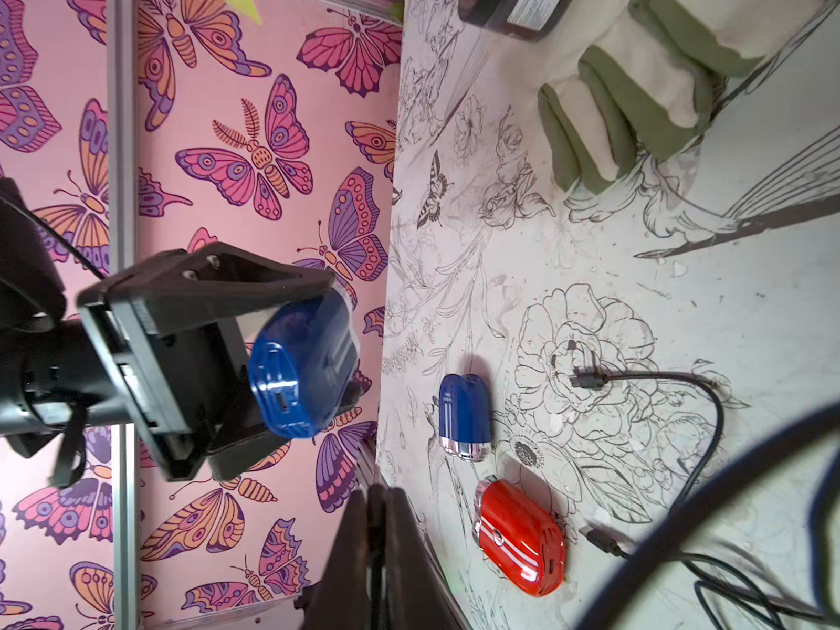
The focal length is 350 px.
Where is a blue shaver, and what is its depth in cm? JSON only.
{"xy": [303, 365], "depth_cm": 14.3}
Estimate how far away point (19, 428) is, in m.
0.186
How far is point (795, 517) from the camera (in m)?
0.141
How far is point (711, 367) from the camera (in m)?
0.167
